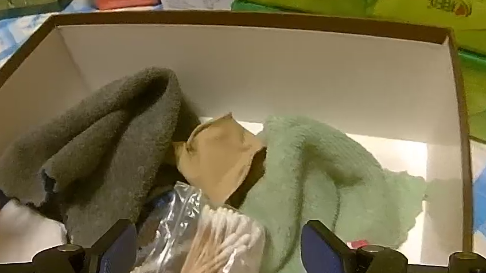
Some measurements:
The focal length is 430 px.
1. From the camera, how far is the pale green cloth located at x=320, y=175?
About 0.274 m.
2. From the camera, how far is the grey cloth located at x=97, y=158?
About 0.302 m.
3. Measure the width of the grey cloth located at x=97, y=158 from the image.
About 0.144 m, judging by the image.
